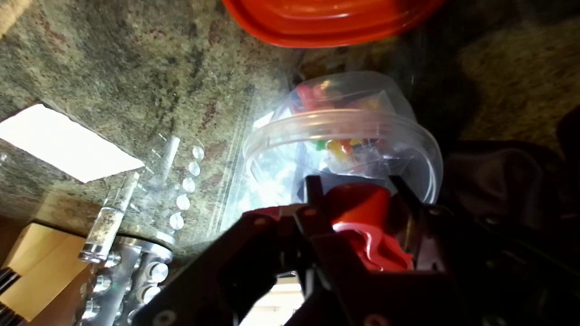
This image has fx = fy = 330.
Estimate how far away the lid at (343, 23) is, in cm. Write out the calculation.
Real size ~ 12.8 cm
Opposite edges: (239, 23), (418, 23)
Size in pixels = 418 - 239 = 179 px
Depth = focal length * real size / size in pixels = 330 * 12.8 / 179 = 23.6 cm
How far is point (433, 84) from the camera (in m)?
0.296
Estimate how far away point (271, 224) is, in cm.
11.9
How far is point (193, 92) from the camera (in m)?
0.348
